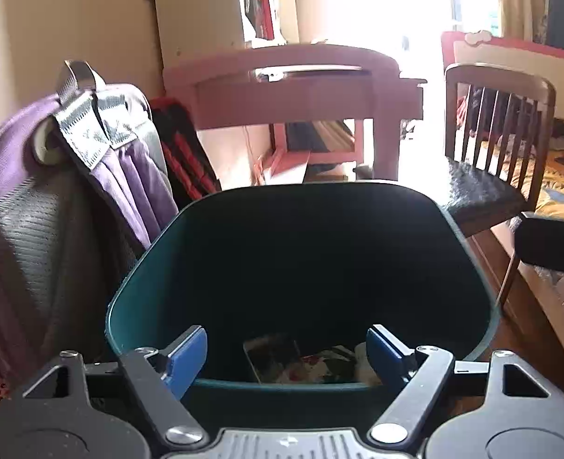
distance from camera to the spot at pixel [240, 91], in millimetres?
687mm
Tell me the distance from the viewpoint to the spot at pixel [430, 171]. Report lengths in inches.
38.1in
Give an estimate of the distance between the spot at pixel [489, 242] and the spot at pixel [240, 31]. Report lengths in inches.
48.7in
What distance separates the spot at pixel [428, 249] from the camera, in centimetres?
25.7cm
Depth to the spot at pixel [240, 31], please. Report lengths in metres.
0.631m
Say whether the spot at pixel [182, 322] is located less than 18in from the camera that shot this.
yep
